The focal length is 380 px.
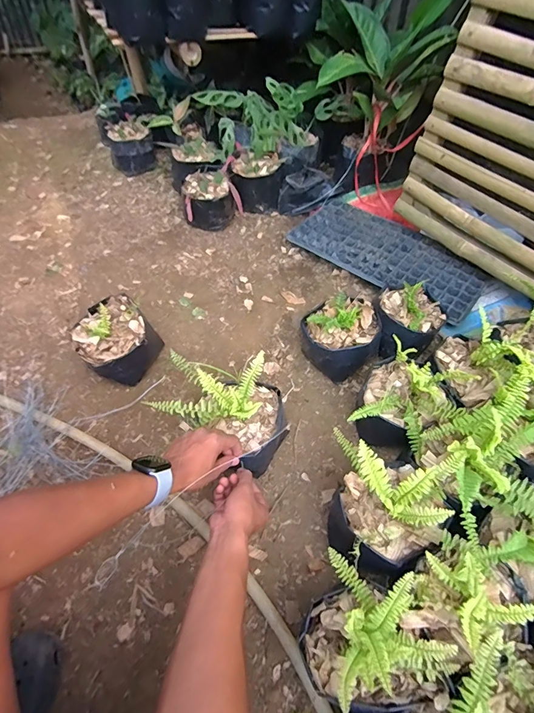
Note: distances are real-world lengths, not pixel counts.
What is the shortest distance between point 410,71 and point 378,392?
3.231 ft

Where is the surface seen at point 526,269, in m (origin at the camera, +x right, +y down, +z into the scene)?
(0.627, -0.209, 0.912)

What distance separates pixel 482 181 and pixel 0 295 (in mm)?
1228

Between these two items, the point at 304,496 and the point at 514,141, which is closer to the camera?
the point at 304,496

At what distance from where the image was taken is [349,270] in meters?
1.046

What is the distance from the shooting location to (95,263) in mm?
1057

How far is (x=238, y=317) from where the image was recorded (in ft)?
3.146

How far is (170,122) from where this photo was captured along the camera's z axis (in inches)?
52.01

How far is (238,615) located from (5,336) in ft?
2.694

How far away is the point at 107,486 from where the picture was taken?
42.4 centimetres

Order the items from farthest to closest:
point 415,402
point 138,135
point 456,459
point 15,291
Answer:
point 138,135, point 15,291, point 415,402, point 456,459

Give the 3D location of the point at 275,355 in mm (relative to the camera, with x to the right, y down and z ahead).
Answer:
(21, -2, 909)

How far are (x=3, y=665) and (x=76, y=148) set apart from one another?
1.613 m

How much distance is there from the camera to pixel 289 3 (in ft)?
3.507

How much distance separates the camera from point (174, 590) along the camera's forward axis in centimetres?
62.2

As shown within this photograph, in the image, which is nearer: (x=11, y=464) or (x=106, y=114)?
(x=11, y=464)

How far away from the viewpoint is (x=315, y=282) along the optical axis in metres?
1.054

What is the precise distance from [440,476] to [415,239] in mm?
792

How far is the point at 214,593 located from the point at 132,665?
25.0 cm

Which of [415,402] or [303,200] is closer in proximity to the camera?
[415,402]

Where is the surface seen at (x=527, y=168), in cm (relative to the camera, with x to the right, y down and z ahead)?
(55.9, -40.3, 81.0)

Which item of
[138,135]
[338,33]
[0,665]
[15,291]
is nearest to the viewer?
[0,665]

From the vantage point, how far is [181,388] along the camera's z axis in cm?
83.8
